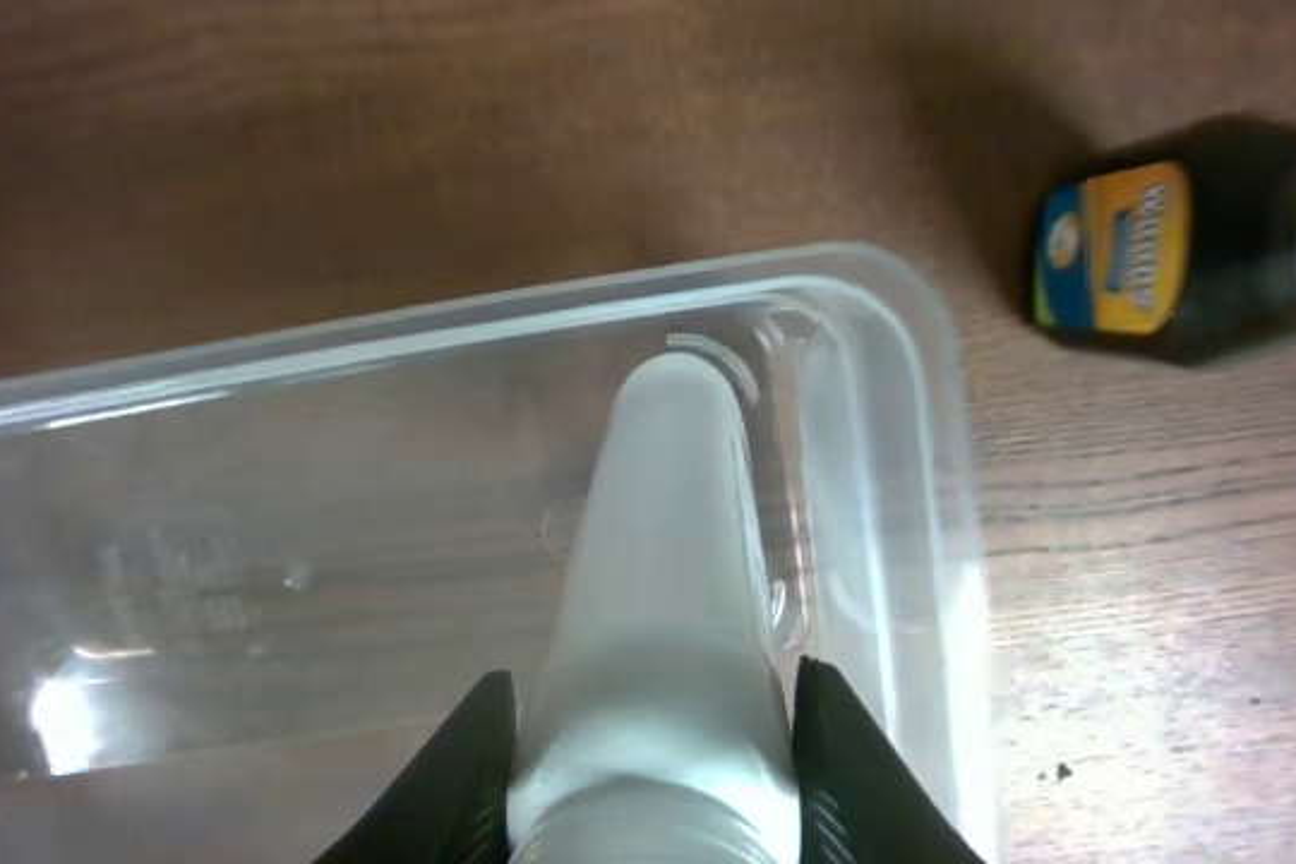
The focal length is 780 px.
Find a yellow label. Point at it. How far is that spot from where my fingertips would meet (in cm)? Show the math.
Where the fingertips would meet: pixel (617, 715), depth ≈ 9.5 cm
Yellow label: pixel (1136, 202), depth ≈ 16.5 cm
Forward = object depth − fingertip depth = 16.5 − 9.5 = 7.0 cm
Right of the fingertips ≈ 11.0 cm
Down from the fingertips ≈ -8.3 cm
Straight-line distance = √(forward² + right² + down²) = √(7.0² + 11.0² + (-8.3)²) = 15.5 cm
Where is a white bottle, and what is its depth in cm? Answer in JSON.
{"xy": [656, 781], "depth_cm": 7.0}
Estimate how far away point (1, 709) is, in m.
0.242
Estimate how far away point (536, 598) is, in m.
0.234
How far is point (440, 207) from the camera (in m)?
0.214
